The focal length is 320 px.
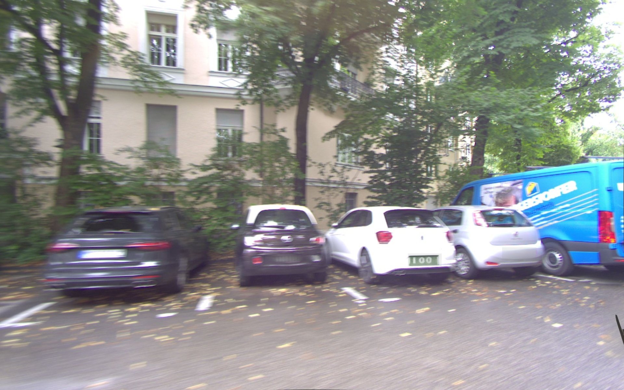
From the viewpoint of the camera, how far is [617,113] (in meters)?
66.3

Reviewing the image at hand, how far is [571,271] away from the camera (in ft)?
22.1

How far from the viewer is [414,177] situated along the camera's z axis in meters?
11.0

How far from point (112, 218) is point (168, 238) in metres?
0.79

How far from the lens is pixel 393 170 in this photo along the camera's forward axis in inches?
434

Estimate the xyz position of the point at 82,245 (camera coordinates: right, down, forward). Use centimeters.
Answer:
(-317, 63, 437)

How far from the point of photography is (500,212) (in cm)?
640

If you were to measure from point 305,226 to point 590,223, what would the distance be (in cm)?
546

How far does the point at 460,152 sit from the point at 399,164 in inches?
991

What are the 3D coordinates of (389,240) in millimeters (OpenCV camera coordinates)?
(1333, 735, 5655)

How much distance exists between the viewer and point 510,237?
6252mm

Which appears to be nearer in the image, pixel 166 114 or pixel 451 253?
pixel 451 253

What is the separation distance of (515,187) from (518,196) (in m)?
0.24

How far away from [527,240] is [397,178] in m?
5.09

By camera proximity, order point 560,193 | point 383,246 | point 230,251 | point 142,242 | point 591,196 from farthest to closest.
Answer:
point 230,251 → point 560,193 → point 591,196 → point 383,246 → point 142,242

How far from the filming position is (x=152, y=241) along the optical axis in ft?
15.6

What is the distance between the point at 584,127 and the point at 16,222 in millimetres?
93753

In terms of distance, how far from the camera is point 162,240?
4691mm

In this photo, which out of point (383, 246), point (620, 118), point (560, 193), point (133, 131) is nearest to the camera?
point (383, 246)

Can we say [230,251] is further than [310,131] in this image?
No

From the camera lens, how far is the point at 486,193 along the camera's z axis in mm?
8831

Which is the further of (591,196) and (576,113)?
(576,113)

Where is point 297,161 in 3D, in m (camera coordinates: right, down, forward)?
(-0.52, -1.08, 10.14)
